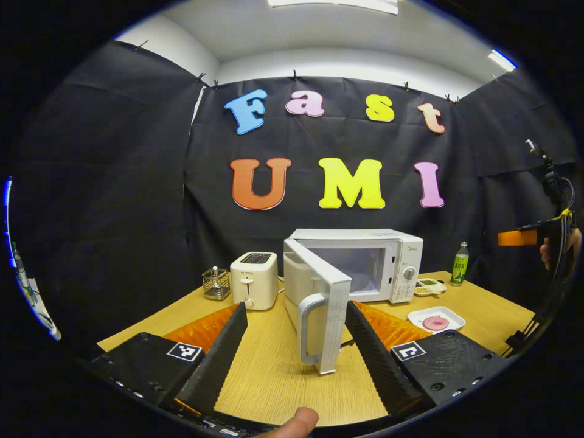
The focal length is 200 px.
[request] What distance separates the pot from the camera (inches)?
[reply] not found
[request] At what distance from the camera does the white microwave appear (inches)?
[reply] 20
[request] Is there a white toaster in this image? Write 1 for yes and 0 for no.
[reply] 1
